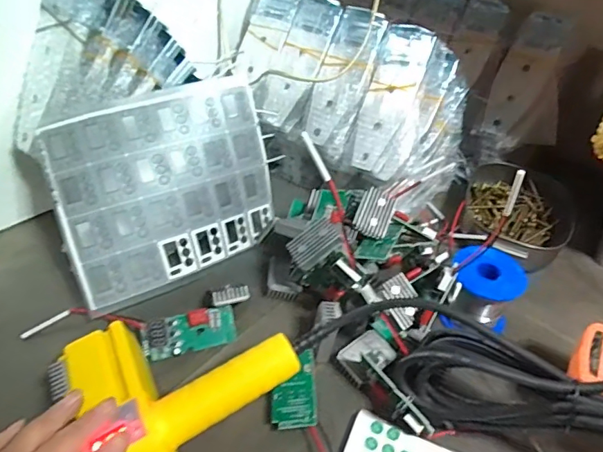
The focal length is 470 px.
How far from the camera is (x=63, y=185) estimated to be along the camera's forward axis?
0.42 m

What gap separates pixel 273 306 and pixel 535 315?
263 mm

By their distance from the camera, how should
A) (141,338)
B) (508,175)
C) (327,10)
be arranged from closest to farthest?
(141,338)
(327,10)
(508,175)

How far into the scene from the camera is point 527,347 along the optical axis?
42.6cm

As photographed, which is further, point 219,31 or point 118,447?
point 219,31

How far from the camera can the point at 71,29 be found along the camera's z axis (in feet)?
1.37

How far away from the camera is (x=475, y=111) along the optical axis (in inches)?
22.56

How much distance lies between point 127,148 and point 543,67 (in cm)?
48.1

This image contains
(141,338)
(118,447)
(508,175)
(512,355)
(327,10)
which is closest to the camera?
(118,447)

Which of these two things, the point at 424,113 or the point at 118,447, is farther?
the point at 424,113

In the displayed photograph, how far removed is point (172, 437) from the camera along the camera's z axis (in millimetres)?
317

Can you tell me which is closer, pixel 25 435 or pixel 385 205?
pixel 25 435

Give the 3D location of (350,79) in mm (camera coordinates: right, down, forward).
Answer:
(54, -161, 506)

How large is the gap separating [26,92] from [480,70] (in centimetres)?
50.9

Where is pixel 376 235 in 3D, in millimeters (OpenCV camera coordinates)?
(75, 9, 456)

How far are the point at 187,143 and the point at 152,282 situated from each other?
13.4cm

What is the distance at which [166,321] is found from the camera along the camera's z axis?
0.41m

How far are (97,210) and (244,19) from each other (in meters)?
0.33

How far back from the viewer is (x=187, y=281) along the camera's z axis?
1.516 feet

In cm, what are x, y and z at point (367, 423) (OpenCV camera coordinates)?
(5.1, 15.2, 36.1)

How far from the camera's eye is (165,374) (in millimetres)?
407

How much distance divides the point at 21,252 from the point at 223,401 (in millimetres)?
281

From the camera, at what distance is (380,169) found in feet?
1.60
